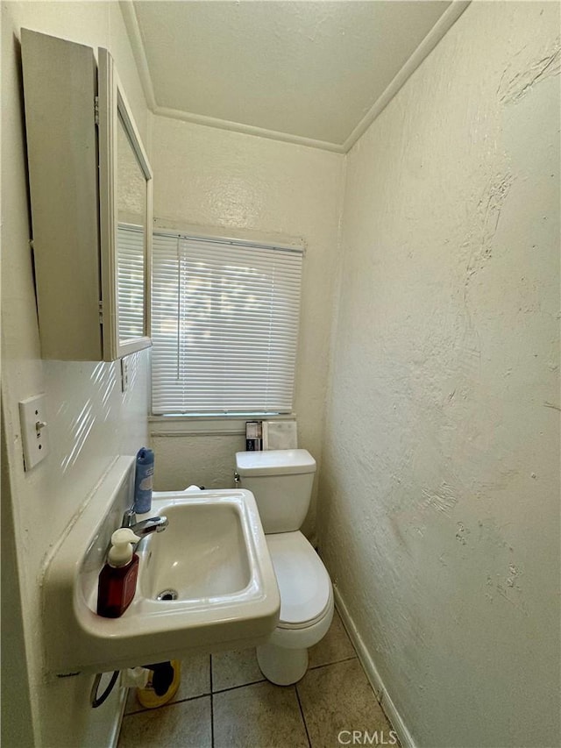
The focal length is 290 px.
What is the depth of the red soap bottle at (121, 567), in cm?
62.6
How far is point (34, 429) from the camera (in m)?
0.495
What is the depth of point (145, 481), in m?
1.007
